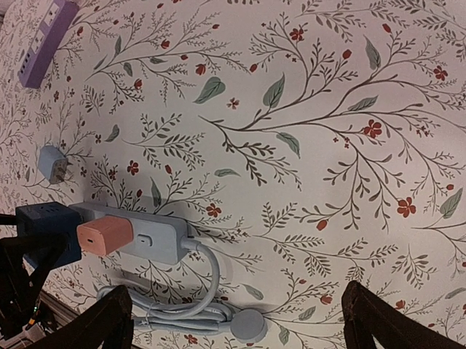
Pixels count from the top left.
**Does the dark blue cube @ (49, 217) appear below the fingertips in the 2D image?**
Nope.

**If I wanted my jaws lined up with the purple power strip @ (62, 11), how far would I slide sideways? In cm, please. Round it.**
Roughly 26 cm left.

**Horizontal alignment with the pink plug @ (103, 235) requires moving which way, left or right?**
For the pink plug @ (103, 235), it's left.

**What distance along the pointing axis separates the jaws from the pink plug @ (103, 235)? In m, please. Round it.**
About 0.09 m, forward only.

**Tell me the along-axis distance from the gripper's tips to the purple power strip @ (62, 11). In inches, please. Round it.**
Roughly 11 in.

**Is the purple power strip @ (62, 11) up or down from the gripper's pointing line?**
Shift up.

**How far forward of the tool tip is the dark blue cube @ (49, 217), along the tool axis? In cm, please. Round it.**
Still 10 cm.

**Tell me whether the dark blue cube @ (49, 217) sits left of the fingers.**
Yep

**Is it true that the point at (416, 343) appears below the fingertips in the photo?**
Yep.

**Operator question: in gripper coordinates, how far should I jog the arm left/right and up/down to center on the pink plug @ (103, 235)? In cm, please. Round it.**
It's 12 cm left and 5 cm down.

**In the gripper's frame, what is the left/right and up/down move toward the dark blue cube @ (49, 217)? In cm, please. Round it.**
It's 18 cm left and 4 cm down.

